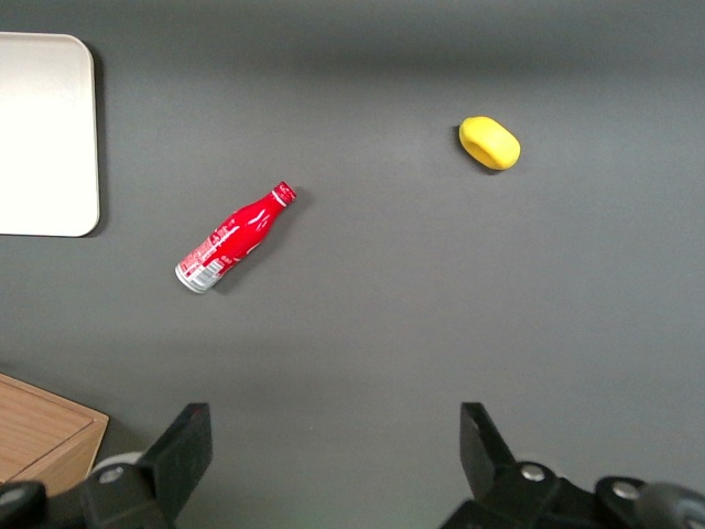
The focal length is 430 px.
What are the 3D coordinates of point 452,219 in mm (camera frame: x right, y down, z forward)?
(132, -63, 591)

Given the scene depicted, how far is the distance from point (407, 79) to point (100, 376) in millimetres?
608

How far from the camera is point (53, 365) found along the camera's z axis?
615mm

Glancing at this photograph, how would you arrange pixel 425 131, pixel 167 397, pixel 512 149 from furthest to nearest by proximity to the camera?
pixel 167 397
pixel 425 131
pixel 512 149

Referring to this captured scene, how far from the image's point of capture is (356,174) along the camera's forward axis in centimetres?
58.5

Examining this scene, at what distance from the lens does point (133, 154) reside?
58.4 centimetres

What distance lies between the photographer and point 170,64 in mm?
571

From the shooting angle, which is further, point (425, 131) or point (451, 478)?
point (451, 478)

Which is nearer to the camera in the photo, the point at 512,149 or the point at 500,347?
the point at 512,149

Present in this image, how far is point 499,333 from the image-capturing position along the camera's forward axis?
60.8 cm

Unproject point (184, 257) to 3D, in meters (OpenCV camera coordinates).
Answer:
(-0.244, -0.011, 0.599)

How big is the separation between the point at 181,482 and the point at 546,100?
2.026 ft

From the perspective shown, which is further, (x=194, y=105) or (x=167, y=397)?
(x=167, y=397)

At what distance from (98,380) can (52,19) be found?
50.3 centimetres

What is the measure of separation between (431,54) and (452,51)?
2.8 cm

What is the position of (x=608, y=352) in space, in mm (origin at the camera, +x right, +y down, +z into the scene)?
(364, 126, 610)

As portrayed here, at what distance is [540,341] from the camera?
609 millimetres

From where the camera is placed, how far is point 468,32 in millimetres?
563

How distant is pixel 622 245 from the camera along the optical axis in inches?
23.35

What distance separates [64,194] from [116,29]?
0.236 meters

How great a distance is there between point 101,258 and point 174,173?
161 mm

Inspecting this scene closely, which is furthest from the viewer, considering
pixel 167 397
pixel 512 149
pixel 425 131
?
pixel 167 397

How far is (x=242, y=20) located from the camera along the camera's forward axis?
56.4cm
